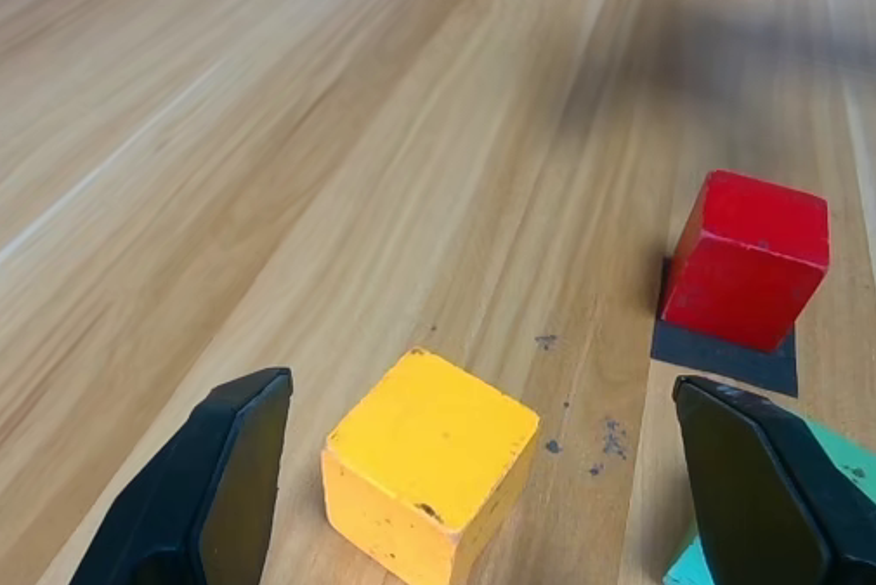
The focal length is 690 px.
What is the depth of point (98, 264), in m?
0.250
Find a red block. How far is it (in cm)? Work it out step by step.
Pixel: (748, 266)
Edges: (727, 339), (773, 184)
Size in pixels = sqrt((773 - 727)**2 + (339 - 184)**2) = 162 px
True size ~ 5.6 cm
Distance from the camera = focal length * true size / size in pixels = 690 * 5.6 / 162 = 23.9 cm
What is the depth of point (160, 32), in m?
0.364
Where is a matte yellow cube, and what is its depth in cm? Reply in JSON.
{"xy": [429, 459], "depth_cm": 15.8}
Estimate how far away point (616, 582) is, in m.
0.186
